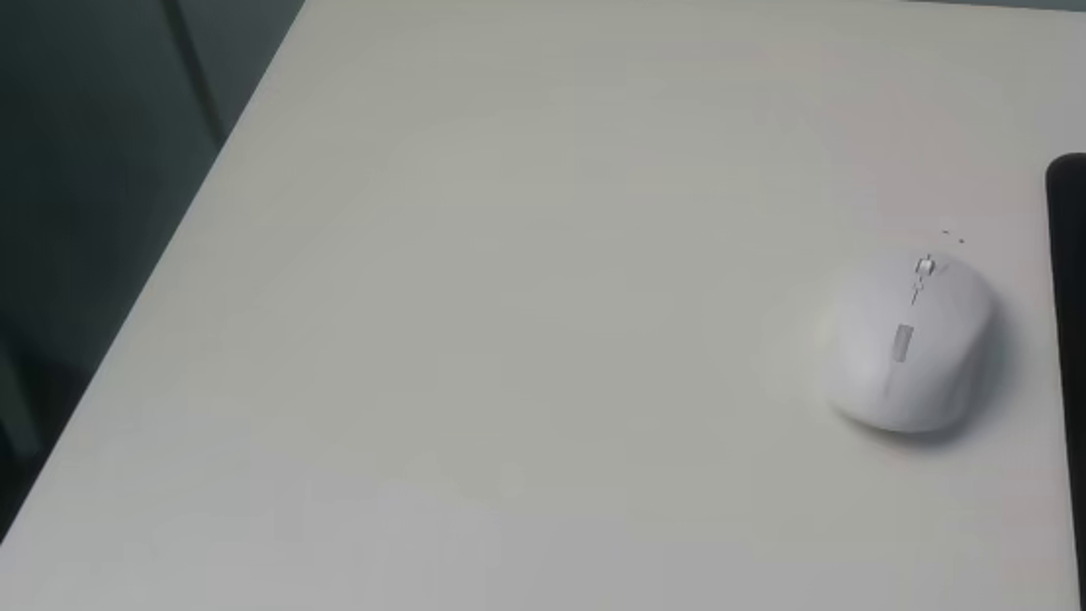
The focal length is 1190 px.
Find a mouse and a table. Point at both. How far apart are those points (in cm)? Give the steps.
Mouse: pixel (910, 345), depth ≈ 46.5 cm
Table: pixel (492, 408), depth ≈ 47.8 cm
Gap in the image plane ≈ 16.7 cm
Depth gap = 47.8 - 46.5 = 1.3 cm
Straight-line distance = sqrt(gap in the image plane^2 + depth gap^2) = sqrt(16.7^2 + 1.3^2) = 16.8 cm
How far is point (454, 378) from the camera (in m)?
0.488
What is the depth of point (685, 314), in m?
0.512
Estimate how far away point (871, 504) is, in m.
0.450
